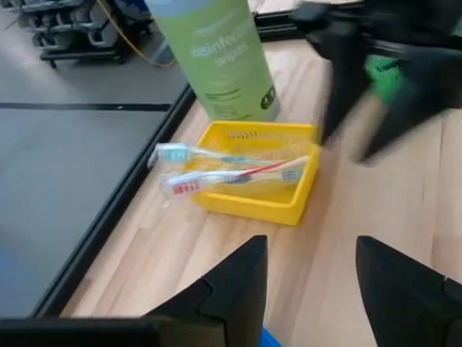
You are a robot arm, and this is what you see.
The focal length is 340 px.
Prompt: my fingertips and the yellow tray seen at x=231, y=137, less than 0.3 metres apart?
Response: No.

